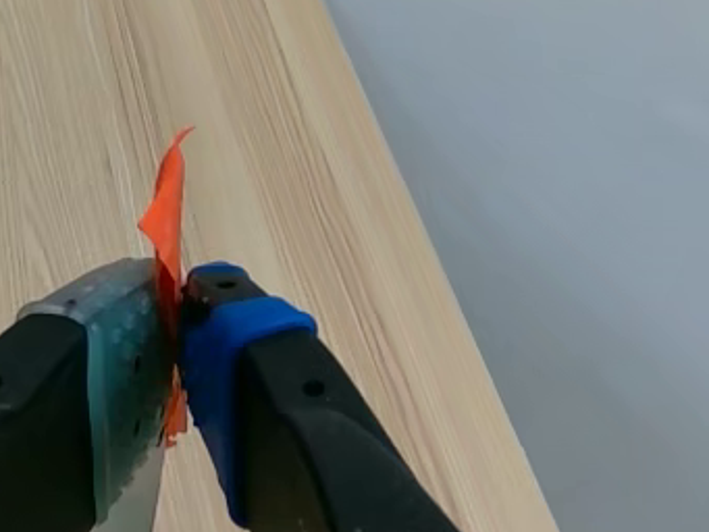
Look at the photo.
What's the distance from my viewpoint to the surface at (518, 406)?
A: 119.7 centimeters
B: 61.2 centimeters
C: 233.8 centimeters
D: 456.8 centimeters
A
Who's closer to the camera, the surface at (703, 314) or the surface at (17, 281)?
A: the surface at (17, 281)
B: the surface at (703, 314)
A
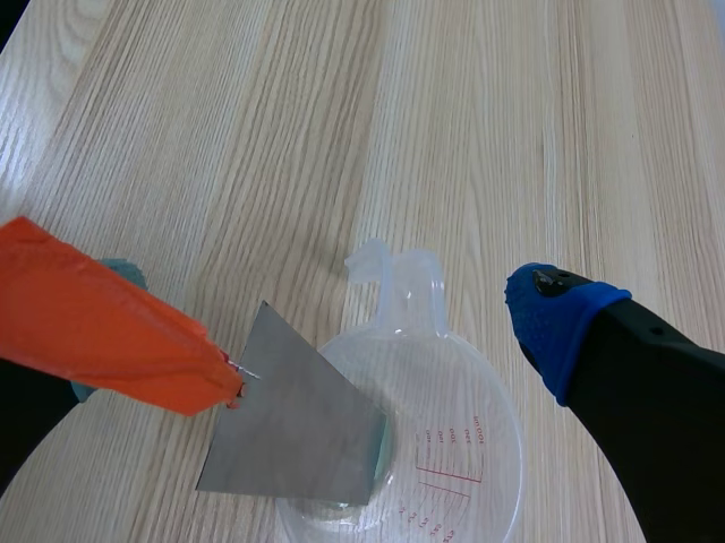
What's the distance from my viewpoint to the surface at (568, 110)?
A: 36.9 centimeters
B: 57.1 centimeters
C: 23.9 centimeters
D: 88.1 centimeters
A
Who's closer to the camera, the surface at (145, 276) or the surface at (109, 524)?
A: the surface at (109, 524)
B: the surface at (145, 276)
A
